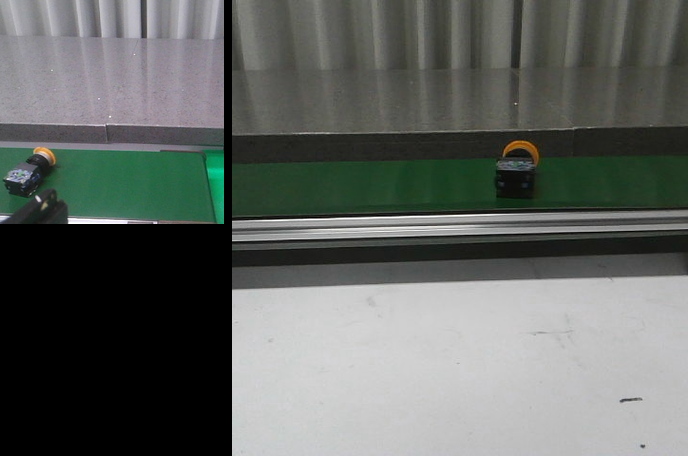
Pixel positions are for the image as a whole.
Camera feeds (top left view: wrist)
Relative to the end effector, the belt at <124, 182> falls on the left.
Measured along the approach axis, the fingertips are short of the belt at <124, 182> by 28.4 cm.
